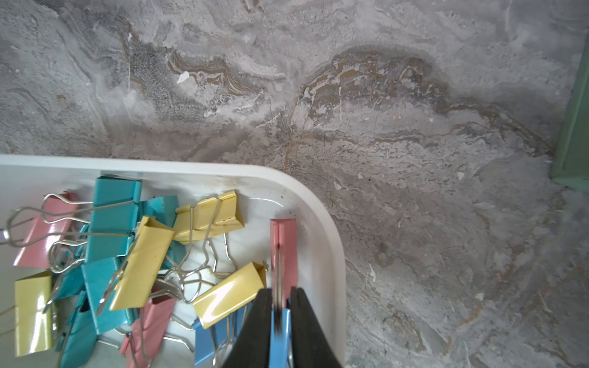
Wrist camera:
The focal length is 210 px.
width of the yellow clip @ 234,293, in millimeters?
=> 21 mm
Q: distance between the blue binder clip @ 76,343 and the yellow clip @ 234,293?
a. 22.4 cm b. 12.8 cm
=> b
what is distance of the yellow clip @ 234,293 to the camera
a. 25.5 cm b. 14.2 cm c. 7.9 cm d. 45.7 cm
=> b
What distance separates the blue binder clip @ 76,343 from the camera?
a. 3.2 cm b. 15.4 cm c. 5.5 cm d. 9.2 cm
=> b
